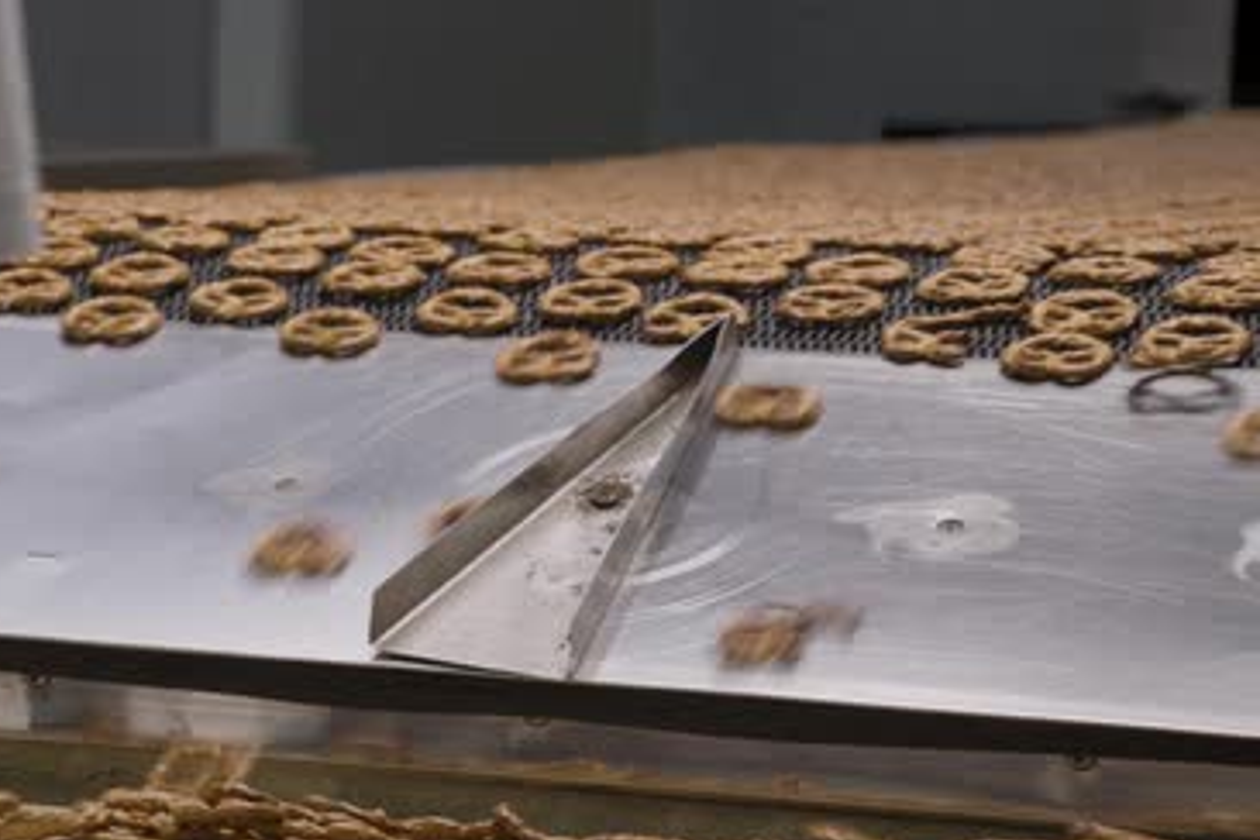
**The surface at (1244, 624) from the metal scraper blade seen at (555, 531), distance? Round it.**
The surface at (1244, 624) and the metal scraper blade seen at (555, 531) are 0.3 metres apart.

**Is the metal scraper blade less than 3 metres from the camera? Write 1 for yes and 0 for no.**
1

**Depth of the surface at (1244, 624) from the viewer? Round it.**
The estimated depth of the surface at (1244, 624) from the camera is 1.9 metres.

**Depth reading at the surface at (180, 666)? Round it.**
From the lens, the surface at (180, 666) is about 1.9 metres away.

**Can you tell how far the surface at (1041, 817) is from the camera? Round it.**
The range from the camera to the surface at (1041, 817) is 1.8 metres.

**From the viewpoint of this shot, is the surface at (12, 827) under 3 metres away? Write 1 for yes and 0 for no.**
1

